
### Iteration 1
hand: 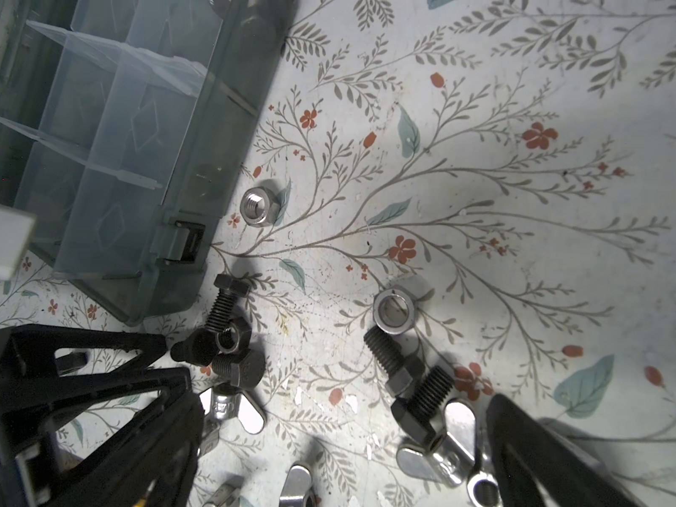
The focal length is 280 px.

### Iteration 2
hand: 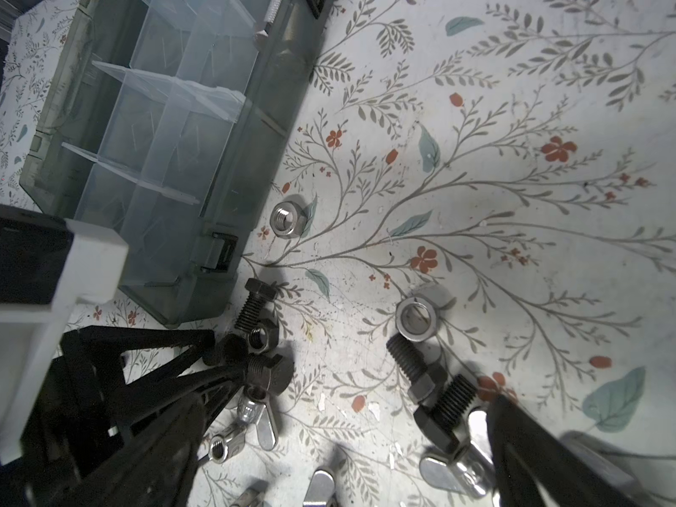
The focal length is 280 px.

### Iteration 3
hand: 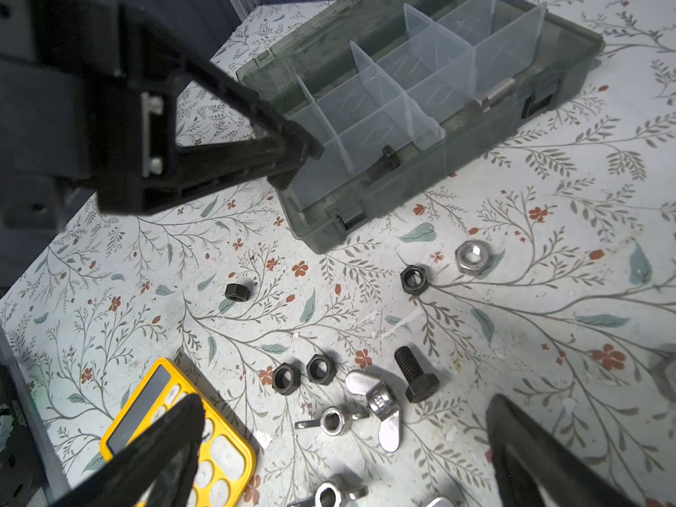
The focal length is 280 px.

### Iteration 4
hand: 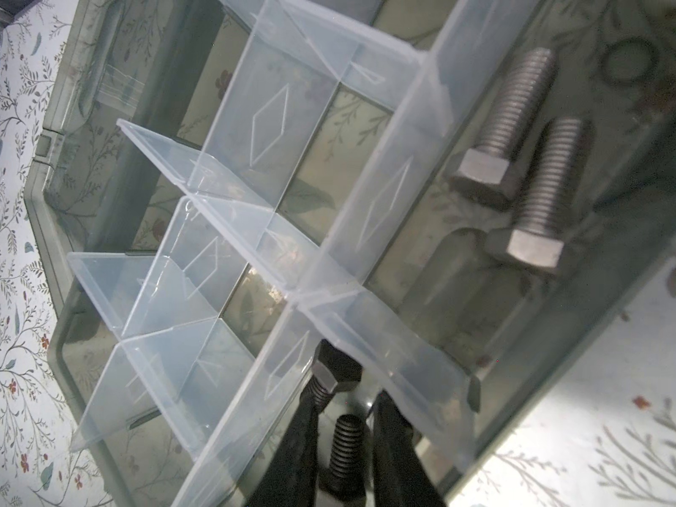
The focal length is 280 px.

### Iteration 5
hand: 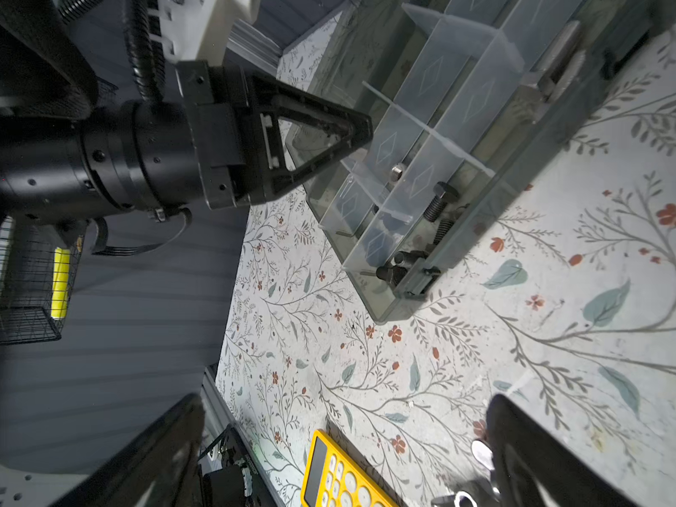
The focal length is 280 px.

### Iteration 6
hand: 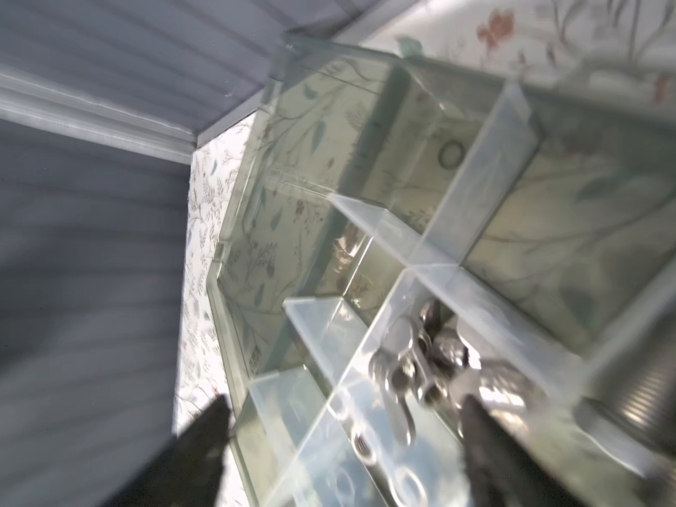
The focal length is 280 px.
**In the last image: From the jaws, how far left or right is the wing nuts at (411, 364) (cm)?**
right 3.4cm

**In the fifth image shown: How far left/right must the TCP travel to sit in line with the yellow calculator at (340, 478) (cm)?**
left 0.3cm

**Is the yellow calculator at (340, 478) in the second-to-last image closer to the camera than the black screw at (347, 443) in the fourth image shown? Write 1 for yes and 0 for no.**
0

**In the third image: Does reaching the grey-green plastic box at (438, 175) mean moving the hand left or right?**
right

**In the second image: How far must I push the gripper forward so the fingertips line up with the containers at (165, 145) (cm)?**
15.7cm

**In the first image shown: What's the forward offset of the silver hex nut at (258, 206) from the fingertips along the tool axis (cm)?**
13.4cm

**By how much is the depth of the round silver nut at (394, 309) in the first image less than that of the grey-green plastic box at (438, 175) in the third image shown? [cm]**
10.2cm

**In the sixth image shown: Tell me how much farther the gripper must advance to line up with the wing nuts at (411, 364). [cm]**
3.9cm

